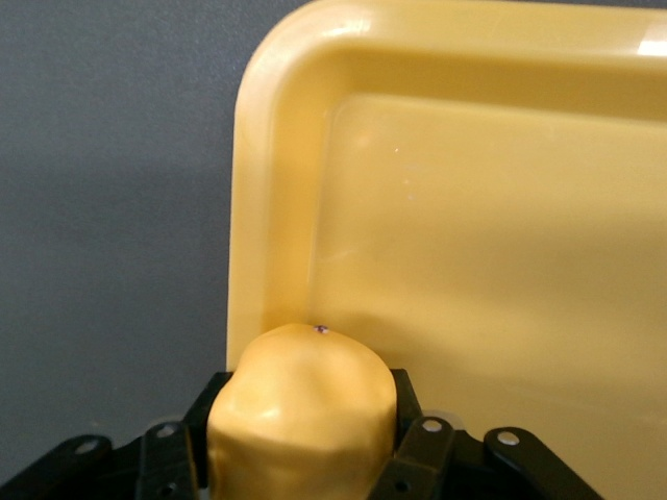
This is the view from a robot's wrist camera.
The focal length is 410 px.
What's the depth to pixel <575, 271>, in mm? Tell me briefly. Along the camera's viewing axis, pixel <575, 271> is 145 millimeters out.
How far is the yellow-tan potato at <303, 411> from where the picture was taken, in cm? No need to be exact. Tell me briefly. The yellow-tan potato at <303, 411> has a depth from the camera of 11 centimeters.
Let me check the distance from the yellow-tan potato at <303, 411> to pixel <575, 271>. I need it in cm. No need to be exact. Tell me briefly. Between the yellow-tan potato at <303, 411> and pixel <575, 271>, the distance is 11 centimeters.
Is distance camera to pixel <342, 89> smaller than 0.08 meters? no
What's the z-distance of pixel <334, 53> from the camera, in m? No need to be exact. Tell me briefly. The distance between the lens and pixel <334, 53> is 0.13 meters.
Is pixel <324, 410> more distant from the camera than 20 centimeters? no
